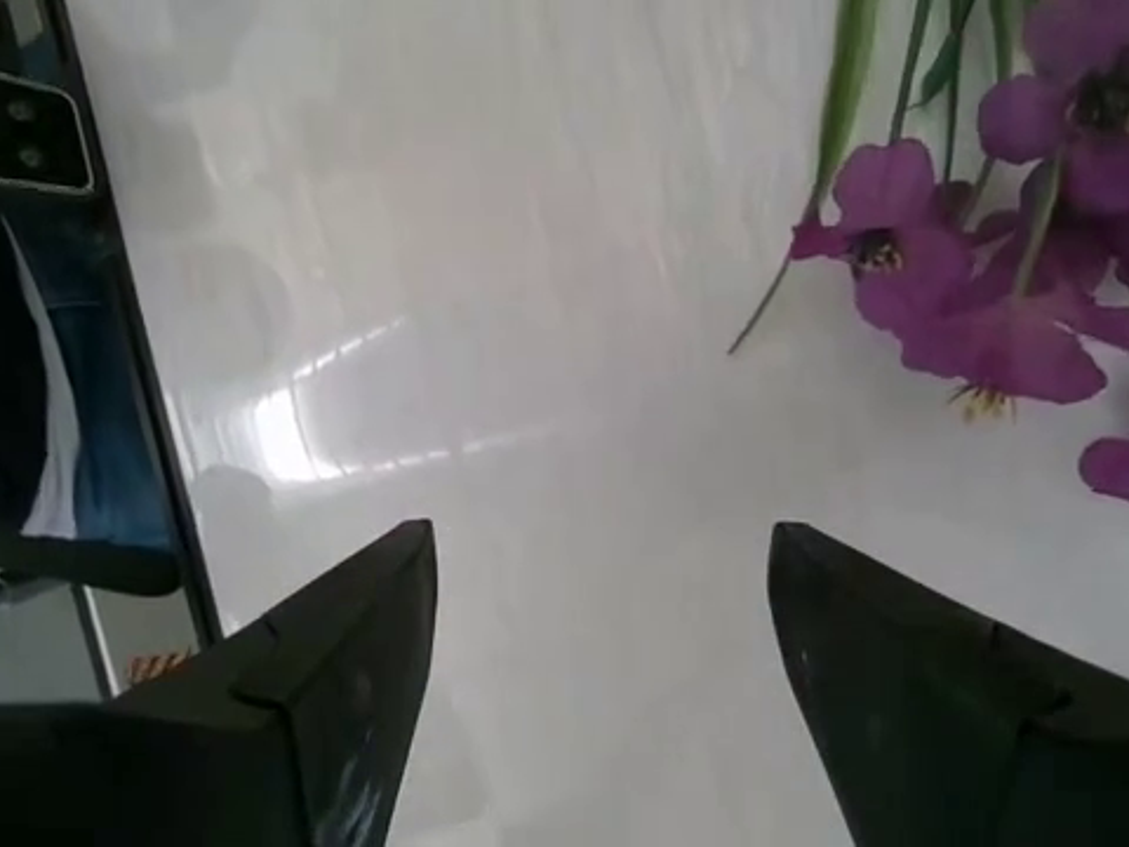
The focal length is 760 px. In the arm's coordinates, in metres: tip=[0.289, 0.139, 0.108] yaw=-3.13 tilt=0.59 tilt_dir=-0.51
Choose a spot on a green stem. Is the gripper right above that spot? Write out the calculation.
Green stem: at (906, 81)
Going straight down, the gripper lands at: (782, 468)
Offset right in the picture ~ 0.027 m
Offset up in the picture ~ 0.096 m
Picture right, in the arm's axes = (cos(yaw), sin(yaw)) = (cos(-3.13), sin(-3.13)) = (-1.000, -0.012)
Picture up, in the arm's axes = (-sin(yaw), cos(yaw)) = (0.012, -1.000)
Move = offset right * picture right + offset up * picture up = 0.027 * (-1.000, -0.012) + 0.096 * (0.012, -1.000) = (-0.026, -0.096) m
Target = tip + move = (0.289, 0.139) + (-0.026, -0.096) = (0.263, 0.043) m
Distance to move = sqrt((-0.026)**2 + (-0.096)**2) = 0.099 m
Lined up (within 0.02 m)? 0.099 >= 0.02, so no
